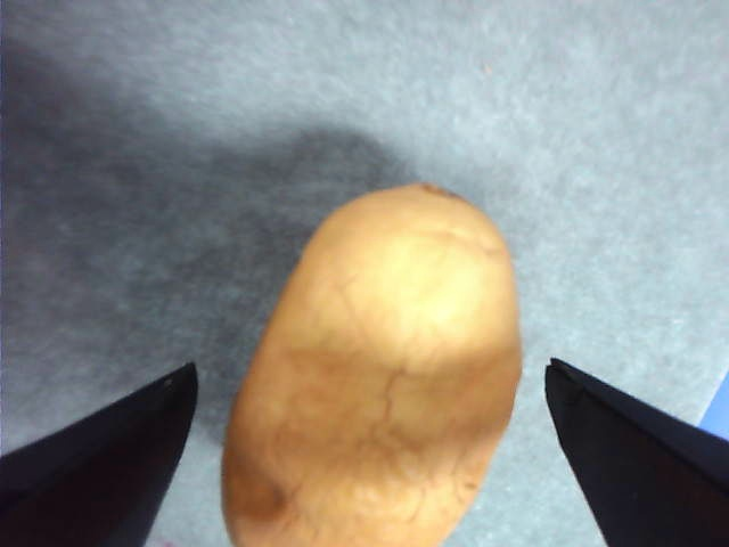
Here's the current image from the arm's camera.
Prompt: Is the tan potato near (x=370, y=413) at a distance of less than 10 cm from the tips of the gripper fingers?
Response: yes

